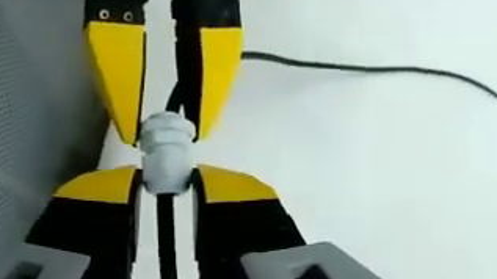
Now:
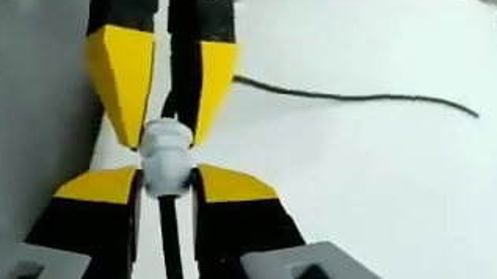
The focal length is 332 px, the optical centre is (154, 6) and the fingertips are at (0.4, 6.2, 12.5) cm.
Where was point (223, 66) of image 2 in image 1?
[227, 52]
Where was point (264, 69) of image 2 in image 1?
[281, 41]
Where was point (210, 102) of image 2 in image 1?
[215, 91]
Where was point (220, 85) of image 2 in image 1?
[225, 71]
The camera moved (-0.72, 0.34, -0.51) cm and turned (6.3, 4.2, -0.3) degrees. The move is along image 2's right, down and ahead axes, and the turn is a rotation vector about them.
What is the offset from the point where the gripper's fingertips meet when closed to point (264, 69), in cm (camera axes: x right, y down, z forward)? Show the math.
In image 1: (281, 41)
Lens distortion: small
With the camera's turn undone = (281, 41) rotated by (-6.3, -4.2, 0.3) degrees = (255, 78)
Parallax in x = 255 - 264 = -9 px, too small to triangulate
Depth by eye ≈ 35.7 cm
Right of the camera ≈ 12.5 cm
Down from the camera ≈ 7.1 cm
Offset = (right, down, depth) - fingertips = (12.5, 7.1, 35.7) - (0.4, 6.2, 12.5) = (12.1, 0.9, 23.2) cm
If I closed now, would that point be between the fingertips? no
